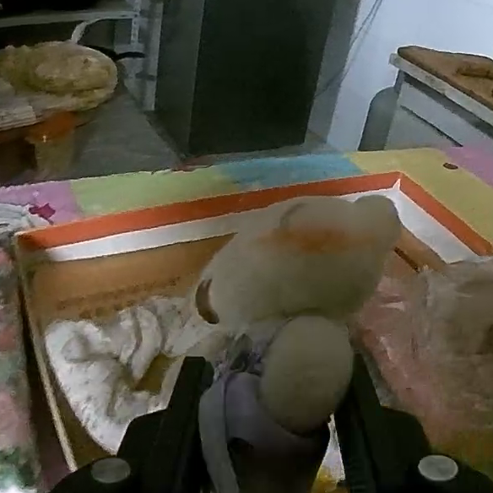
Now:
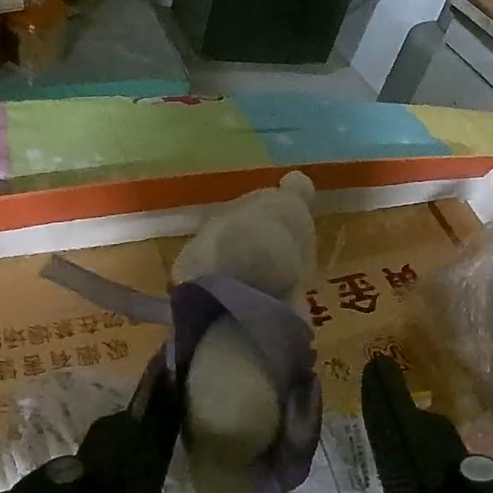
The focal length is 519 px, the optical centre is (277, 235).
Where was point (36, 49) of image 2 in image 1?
[51, 156]
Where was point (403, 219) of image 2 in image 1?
hidden
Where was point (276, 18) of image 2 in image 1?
[252, 108]
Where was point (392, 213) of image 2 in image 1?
hidden
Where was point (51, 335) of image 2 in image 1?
[126, 292]
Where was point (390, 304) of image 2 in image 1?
hidden
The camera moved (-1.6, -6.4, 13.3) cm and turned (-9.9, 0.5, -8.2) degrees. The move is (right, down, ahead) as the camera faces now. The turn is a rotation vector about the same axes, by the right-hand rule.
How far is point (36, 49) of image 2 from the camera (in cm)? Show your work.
Same point in image 1: (51, 156)
Lens distortion: too large to triangulate
Depth ~ 70.7 cm
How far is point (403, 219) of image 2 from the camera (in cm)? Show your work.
Same point in image 1: hidden, so can't triangulate
Depth ~ 25.3 cm
